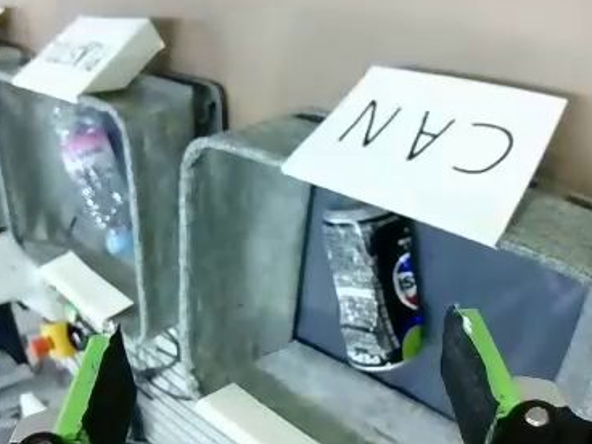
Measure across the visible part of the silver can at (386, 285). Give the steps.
Actual size ~ 5.4 cm
Opposite edges: (336, 291), (416, 282)
Size in the image = sqrt((416 - 336)**2 + (291 - 282)**2) = 81 px
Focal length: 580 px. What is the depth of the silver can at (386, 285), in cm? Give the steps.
Distance from the camera = focal length * actual size / size in the image = 580 * 5.4 / 81 = 38.7 cm
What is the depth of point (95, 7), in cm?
56.4
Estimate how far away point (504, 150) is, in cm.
26.6
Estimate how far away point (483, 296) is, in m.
0.358
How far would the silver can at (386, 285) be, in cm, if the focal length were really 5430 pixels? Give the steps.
Distance from the camera = focal length * actual size / size in the image = 5430 * 5.4 / 81 = 362.0 cm
